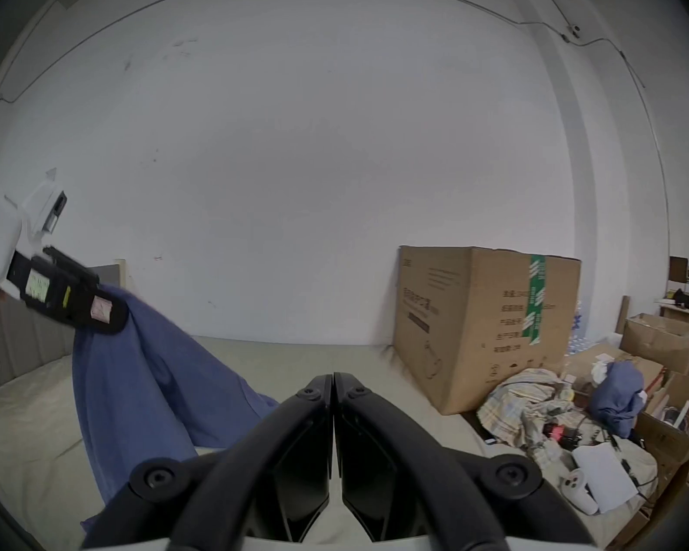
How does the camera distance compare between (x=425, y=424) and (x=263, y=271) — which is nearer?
(x=425, y=424)

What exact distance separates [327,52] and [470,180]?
1100 mm

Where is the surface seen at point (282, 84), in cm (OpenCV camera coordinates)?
(-32.5, -102.0, 103.9)

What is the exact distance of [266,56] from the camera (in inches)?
39.42

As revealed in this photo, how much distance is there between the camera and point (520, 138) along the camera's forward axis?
116.4cm

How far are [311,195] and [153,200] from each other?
0.882 metres

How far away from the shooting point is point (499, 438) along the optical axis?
1.559ft

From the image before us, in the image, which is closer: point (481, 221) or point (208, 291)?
point (208, 291)

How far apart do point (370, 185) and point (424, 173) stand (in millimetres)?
296

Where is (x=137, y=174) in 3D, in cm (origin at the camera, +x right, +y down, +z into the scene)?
(-118.2, -57.5, 100.3)

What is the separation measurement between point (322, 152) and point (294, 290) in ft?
2.253

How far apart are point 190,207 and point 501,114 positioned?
6.267 feet

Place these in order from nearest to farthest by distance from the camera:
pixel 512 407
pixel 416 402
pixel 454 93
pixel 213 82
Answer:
pixel 512 407, pixel 416 402, pixel 213 82, pixel 454 93

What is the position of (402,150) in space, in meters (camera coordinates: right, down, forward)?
(0.298, -0.634, 1.134)

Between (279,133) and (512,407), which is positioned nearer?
(512,407)

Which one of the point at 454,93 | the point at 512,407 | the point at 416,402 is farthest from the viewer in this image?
the point at 454,93

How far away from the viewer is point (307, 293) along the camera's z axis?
117.5 centimetres

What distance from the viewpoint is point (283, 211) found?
112.1 centimetres

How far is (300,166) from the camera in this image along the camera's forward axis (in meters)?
1.104

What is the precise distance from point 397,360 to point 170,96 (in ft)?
6.304

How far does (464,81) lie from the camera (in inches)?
43.18

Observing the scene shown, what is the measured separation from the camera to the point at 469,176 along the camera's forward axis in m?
1.174

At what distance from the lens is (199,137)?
40.44 inches
